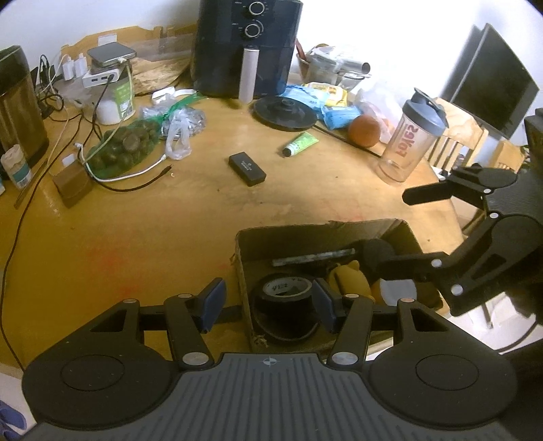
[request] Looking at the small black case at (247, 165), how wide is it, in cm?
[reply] approximately 3.8cm
